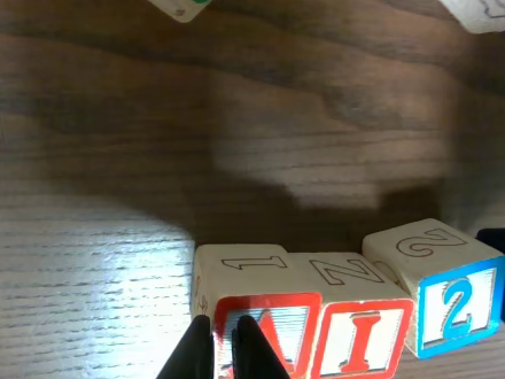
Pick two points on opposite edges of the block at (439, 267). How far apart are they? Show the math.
Actual size ≈ 4.0 cm
Edge pixels: (418, 222), (474, 340)
Apparent size = √((474 - 418)² + (340 - 222)²) = 131 px
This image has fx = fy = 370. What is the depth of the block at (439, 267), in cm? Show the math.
Depth = focal length × actual size / apparent size = 370 × 4.0 / 131 = 11.3 cm
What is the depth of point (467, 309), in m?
0.11
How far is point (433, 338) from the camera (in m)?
0.11
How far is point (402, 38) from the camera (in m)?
0.11
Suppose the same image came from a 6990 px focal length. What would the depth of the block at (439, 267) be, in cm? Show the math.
Depth = focal length × actual size / apparent size = 6990 × 4.0 / 131 = 213.4 cm
